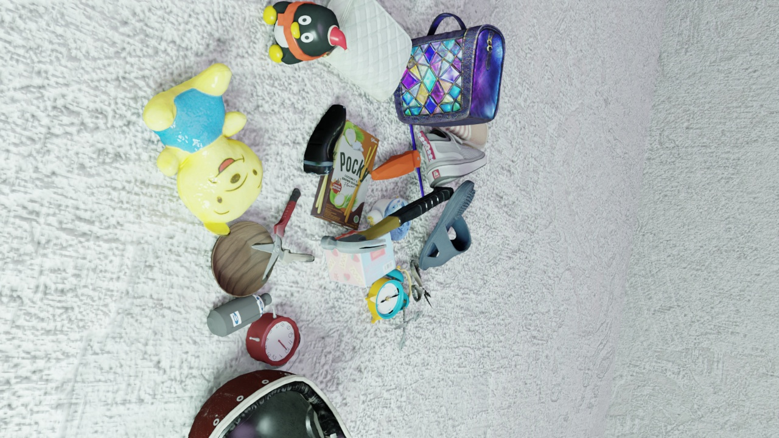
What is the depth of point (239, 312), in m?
0.862
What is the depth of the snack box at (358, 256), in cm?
105.8
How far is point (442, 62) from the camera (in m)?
1.069
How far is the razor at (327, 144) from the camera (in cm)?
99.9
